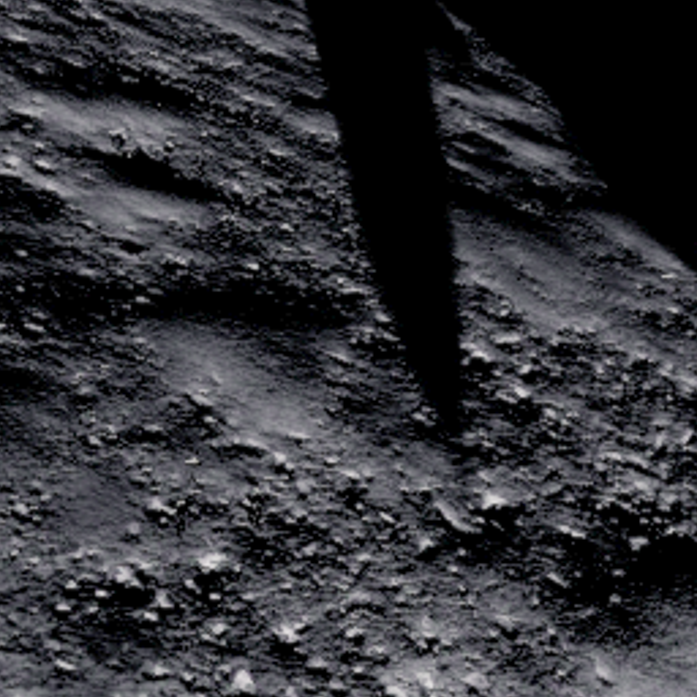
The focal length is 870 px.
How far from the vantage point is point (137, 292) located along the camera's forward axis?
4039 mm

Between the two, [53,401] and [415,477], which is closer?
[53,401]

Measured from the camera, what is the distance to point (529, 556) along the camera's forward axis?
3.66m

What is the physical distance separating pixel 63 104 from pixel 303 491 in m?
2.96

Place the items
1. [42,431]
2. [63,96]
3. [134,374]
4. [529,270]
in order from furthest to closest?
[529,270]
[63,96]
[134,374]
[42,431]

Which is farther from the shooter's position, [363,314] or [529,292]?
[529,292]

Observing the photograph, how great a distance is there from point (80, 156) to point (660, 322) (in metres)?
3.81

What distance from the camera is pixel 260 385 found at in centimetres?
387

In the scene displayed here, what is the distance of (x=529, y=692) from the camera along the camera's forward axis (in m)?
3.16

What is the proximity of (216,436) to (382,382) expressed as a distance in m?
0.96

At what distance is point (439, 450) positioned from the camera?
156 inches

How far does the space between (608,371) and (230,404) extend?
241 centimetres

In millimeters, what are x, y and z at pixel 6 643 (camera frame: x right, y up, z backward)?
(-961, -820, -2658)

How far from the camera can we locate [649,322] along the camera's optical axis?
572cm

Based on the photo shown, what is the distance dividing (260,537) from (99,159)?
2.53 m

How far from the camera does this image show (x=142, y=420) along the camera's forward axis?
347 centimetres

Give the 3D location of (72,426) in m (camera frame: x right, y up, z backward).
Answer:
(-1.00, -0.27, -3.33)

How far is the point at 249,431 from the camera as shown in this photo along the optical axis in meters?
3.63

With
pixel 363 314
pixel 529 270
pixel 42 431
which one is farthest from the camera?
pixel 529 270

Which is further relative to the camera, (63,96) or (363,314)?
(63,96)

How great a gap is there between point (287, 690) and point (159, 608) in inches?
18.7

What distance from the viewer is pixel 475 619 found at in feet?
10.9

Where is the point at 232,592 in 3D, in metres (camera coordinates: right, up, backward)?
(-0.37, -0.79, -3.04)
